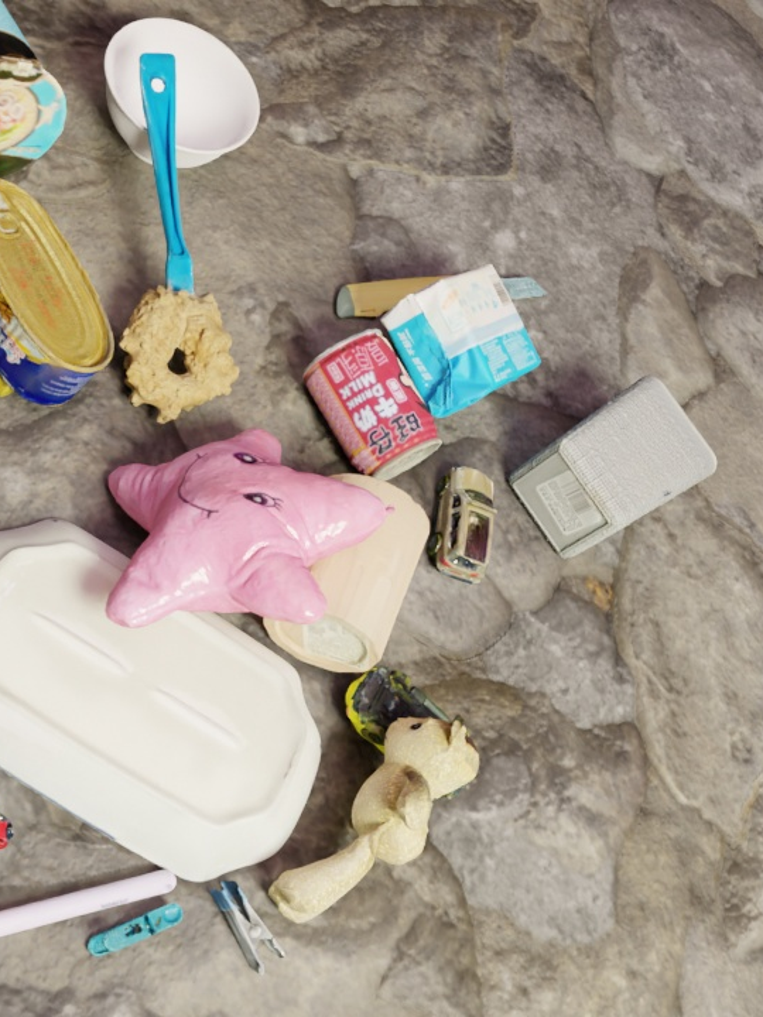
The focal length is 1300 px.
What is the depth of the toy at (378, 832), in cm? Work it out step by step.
Edge pixels: (458, 718), (306, 922)
True size: about 15.3 cm
Apparent size = sqrt((458 - 306)^2 + (922 - 718)^2) = 254 px
Depth = focal length * true size / apparent size = 1300 * 15.3 / 254 = 78.3 cm
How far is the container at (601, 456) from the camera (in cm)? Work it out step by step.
Edge pixels: (538, 526), (692, 421)
True size: about 14.1 cm
Apparent size = sqrt((692 - 538)^2 + (526 - 421)^2) = 186 px
Depth = focal length * true size / apparent size = 1300 * 14.1 / 186 = 98.5 cm
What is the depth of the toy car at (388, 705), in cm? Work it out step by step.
Edge pixels: (345, 693), (451, 720)
True size: about 7.2 cm
Apparent size = sqrt((451 - 345)^2 + (720 - 693)^2) = 109 px
Depth = focal length * true size / apparent size = 1300 * 7.2 / 109 = 85.9 cm
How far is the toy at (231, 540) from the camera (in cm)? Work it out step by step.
Edge pixels: (122, 509), (392, 509)
True size: about 16.6 cm
Apparent size = 392 - 122 = 270 px
Depth = focal length * true size / apparent size = 1300 * 16.6 / 270 = 79.9 cm
